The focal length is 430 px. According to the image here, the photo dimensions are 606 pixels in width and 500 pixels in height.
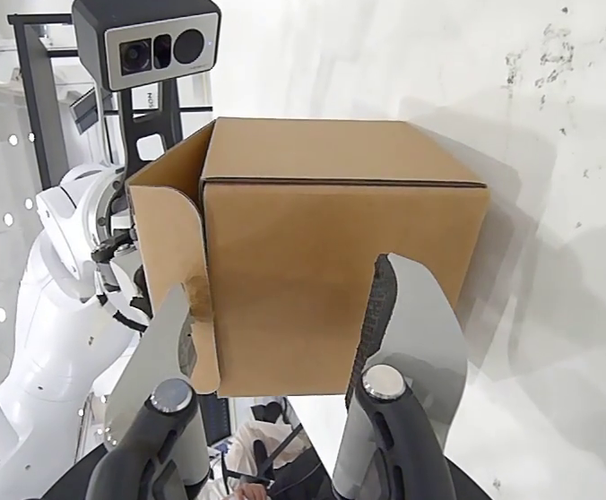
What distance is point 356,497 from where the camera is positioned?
0.086 metres

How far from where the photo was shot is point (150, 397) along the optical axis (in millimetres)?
85

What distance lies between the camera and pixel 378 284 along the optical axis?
116 mm

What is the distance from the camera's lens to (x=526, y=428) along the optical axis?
13.6 centimetres

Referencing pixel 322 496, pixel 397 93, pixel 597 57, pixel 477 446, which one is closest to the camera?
pixel 597 57

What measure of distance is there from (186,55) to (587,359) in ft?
0.733

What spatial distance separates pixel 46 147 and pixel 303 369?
119.1 cm

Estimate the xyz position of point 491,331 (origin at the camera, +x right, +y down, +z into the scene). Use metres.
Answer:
(0.064, 0.028, 0.148)

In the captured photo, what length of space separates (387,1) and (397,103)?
4.3cm

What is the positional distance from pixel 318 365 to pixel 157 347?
6.1cm

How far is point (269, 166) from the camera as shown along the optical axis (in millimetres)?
121

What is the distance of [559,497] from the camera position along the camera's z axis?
0.124 m

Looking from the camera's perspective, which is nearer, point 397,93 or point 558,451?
point 558,451

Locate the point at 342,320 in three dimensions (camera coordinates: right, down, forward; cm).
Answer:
(1.1, 2.2, 13.7)

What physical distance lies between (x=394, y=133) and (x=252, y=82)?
276 mm

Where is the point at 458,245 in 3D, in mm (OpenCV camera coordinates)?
(46, -2, 133)

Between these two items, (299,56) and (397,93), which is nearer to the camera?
(397,93)

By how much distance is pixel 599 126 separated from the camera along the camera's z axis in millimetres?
105

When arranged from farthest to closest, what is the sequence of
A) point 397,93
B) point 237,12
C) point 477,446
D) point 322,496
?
point 322,496 → point 237,12 → point 397,93 → point 477,446

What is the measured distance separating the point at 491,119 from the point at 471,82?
1.7cm

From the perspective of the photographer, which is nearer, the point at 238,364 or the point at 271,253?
the point at 271,253

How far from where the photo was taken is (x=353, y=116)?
0.758 ft

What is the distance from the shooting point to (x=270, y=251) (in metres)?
0.122
